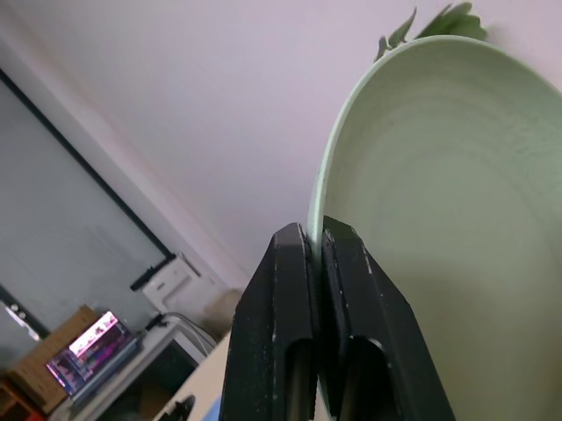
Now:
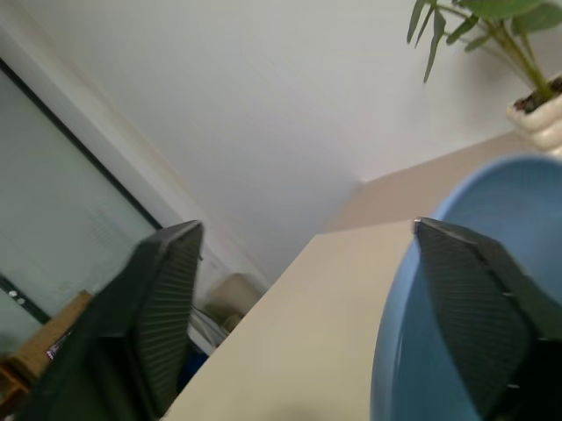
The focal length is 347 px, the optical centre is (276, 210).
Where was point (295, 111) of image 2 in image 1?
[285, 135]
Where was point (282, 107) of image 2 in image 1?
[273, 131]
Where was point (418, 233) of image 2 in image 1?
on the gripper
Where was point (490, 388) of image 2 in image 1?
on the gripper
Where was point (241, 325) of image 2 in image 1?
hidden
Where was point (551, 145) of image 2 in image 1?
hidden
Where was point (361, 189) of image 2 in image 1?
hidden
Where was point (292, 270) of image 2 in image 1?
hidden
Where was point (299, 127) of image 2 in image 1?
[289, 150]
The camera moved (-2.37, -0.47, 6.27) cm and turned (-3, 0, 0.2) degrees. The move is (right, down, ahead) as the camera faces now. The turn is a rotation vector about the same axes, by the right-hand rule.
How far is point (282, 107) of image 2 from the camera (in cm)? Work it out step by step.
In image 1: (273, 131)
Lens distortion: small
With the camera's turn undone = (273, 131) rotated by (3, 0, -0.2) degrees = (273, 112)
Disparity in x = 273 - 282 = -9 px, too small to triangulate
Depth ≈ 86.4 cm
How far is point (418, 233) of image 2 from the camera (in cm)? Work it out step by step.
In image 1: it moves with the camera, so can't triangulate
Depth ≈ 10.0 cm
